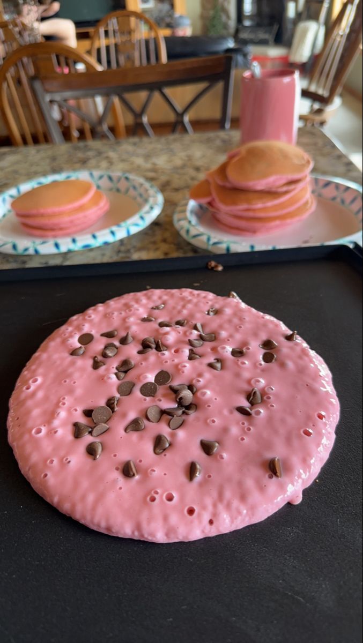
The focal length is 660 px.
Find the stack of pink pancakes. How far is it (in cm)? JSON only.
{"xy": [258, 188], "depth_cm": 87.0}
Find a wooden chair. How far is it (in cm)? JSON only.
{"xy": [138, 83], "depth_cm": 142.4}
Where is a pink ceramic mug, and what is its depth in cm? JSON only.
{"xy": [270, 106], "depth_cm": 104.5}
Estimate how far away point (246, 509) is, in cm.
61.9
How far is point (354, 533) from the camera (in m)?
0.614
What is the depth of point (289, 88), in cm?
103.0
